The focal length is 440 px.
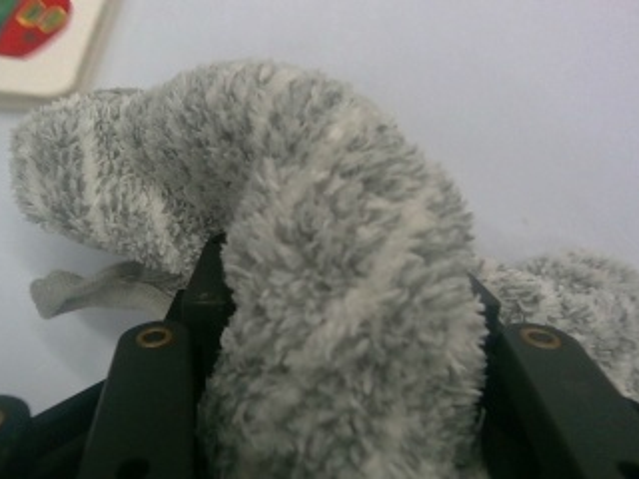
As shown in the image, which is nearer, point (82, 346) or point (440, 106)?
point (82, 346)

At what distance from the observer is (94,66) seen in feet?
0.592

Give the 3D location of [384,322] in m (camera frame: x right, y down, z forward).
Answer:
(0.009, 0.012, 0.064)

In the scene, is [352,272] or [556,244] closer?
[352,272]

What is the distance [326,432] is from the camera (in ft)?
0.198

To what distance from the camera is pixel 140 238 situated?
0.317 feet

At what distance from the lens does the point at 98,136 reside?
0.093 metres

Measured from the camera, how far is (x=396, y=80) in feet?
0.626

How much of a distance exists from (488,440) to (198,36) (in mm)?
192

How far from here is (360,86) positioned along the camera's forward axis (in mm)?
188

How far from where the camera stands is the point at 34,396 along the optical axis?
12.7cm

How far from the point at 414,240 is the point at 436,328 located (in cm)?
1.4

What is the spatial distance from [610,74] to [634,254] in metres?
0.086

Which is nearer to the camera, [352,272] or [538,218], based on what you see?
[352,272]

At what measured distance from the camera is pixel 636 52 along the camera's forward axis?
20.6 cm

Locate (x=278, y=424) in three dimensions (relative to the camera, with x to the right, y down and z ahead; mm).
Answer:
(-6, 26, 62)

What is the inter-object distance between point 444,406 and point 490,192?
0.399ft

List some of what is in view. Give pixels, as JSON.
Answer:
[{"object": "sock", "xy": [338, 180]}]
